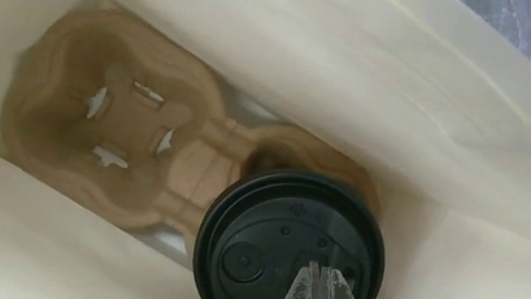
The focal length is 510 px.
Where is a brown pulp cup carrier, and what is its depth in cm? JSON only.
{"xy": [109, 116], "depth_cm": 31.1}
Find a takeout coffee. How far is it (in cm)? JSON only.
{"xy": [287, 252], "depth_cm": 22.3}
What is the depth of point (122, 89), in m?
0.307
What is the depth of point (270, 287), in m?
0.226
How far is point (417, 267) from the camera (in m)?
0.230
